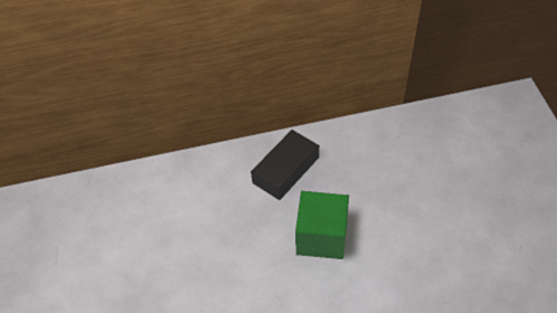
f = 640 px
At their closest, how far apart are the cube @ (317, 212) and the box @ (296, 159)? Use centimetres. about 3.0 cm
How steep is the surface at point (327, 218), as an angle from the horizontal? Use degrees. about 0°
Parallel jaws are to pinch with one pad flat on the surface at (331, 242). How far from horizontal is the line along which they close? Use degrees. about 0°
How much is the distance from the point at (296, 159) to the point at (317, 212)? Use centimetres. about 9.2 cm
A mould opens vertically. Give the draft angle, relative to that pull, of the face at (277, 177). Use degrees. about 90°
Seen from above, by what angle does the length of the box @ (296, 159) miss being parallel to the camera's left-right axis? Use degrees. about 52°
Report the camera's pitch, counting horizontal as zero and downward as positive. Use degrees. about 53°
